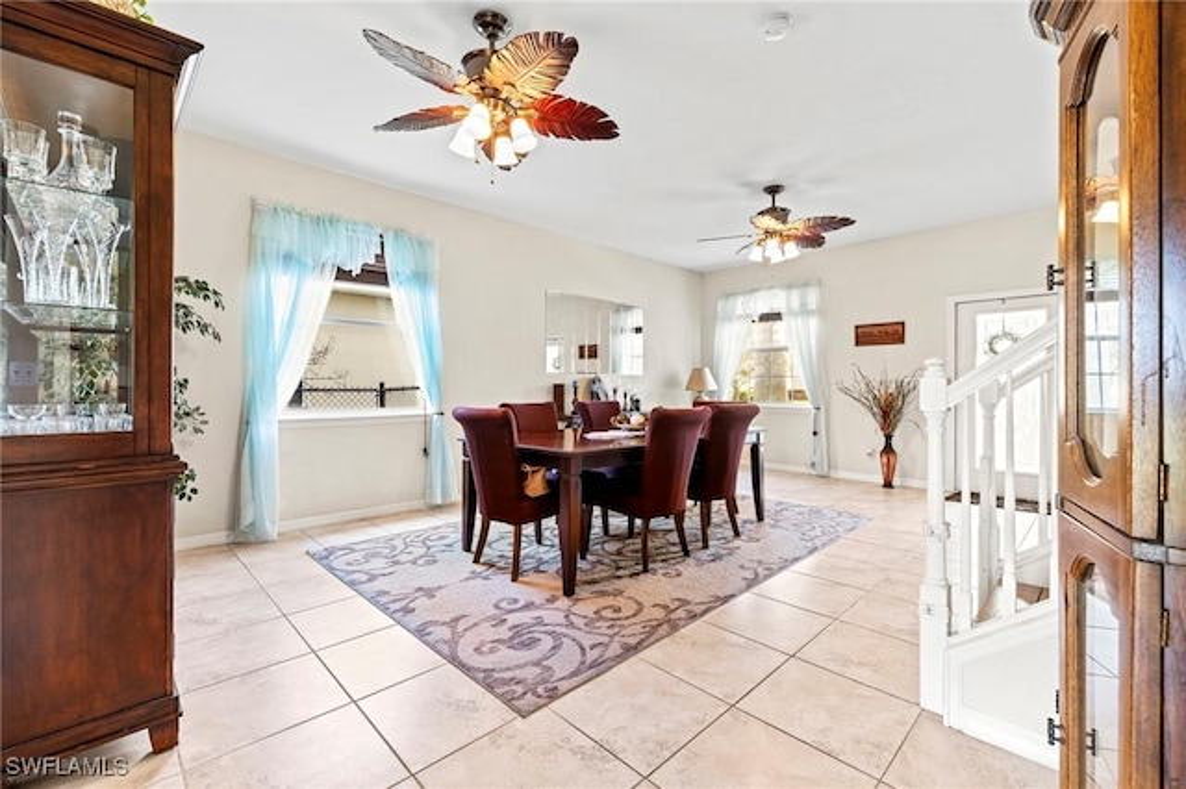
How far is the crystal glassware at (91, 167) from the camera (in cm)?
150.7
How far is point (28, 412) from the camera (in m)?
1.428
